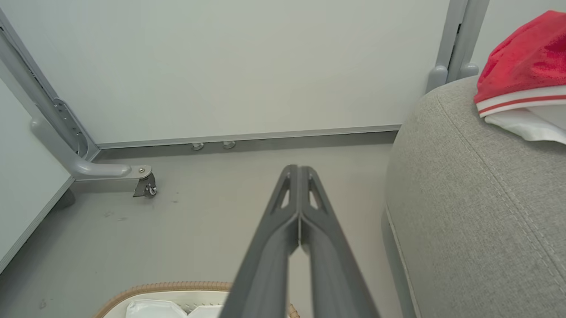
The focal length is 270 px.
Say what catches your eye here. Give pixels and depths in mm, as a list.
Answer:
- clothing (562, 57): 204 mm
- basket (157, 288): 394 mm
- seat (501, 219): 224 mm

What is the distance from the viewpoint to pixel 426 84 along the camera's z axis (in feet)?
2.08

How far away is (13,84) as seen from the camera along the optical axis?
0.57 meters

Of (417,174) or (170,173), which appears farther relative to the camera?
(170,173)

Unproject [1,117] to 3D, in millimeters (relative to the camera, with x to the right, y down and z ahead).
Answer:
(-583, -85, 546)

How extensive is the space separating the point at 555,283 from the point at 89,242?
823mm

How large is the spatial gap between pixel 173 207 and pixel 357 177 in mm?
482

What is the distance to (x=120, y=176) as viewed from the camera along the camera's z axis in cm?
70.9

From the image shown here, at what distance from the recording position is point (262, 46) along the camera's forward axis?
0.60 m

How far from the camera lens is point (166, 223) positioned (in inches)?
26.45

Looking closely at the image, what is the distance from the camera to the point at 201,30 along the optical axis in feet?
1.92

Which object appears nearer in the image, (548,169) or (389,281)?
(548,169)

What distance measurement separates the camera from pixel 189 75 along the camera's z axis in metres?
0.66

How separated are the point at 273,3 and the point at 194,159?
50.5 centimetres

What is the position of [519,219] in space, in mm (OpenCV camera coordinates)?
(193, 50, 213)

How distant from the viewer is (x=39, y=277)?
60.4 cm

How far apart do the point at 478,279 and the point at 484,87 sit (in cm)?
19.1

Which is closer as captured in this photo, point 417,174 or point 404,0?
point 417,174
